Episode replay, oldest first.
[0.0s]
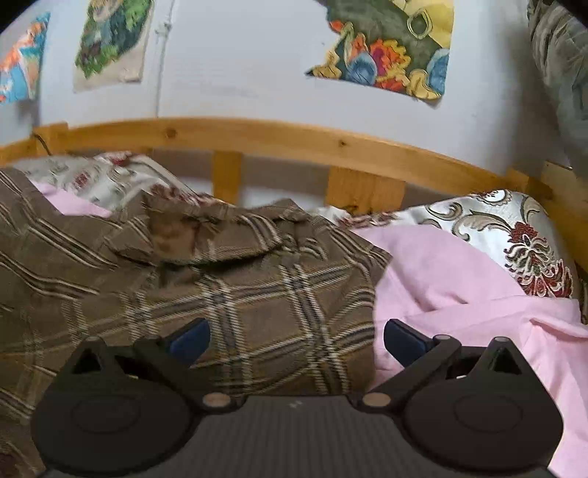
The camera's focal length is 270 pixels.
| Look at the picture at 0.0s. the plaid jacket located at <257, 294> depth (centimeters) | 22.2 |
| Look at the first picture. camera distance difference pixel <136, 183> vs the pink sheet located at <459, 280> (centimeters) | 17.4 |
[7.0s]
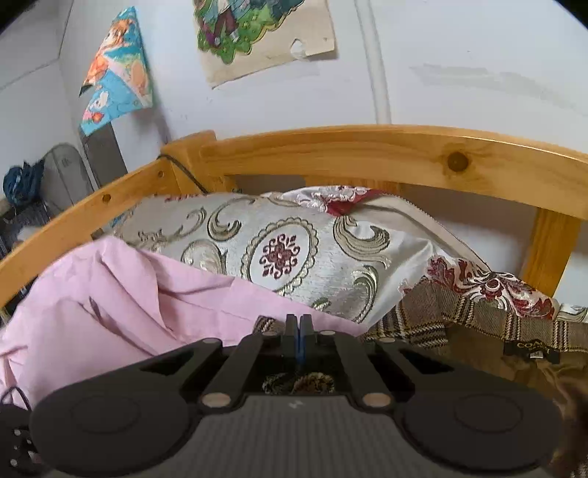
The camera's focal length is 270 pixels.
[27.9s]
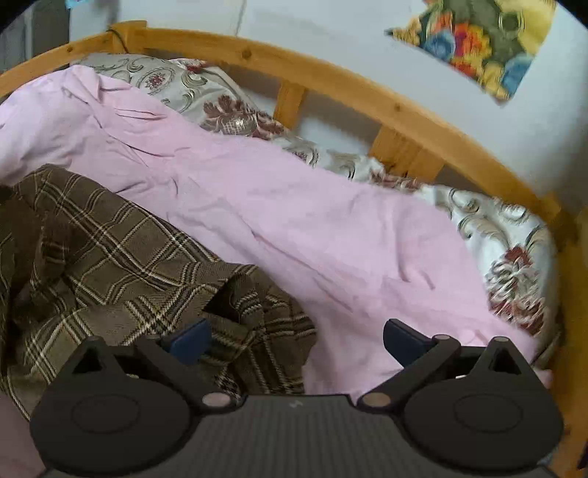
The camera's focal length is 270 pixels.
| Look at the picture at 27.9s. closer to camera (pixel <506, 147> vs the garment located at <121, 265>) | garment located at <121, 265> |
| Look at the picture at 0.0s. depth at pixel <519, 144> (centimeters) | 36.5 |
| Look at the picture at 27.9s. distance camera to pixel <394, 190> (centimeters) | 36.3 |
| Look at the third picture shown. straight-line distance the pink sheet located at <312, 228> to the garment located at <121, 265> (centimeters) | 22.3 |
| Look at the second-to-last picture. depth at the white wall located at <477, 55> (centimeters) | 17.4 |
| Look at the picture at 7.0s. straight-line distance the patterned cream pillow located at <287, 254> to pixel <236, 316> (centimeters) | 7.3 |
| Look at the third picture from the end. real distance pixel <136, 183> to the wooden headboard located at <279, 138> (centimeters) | 25.6 |
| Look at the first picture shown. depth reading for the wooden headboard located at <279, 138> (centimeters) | 38.5 |
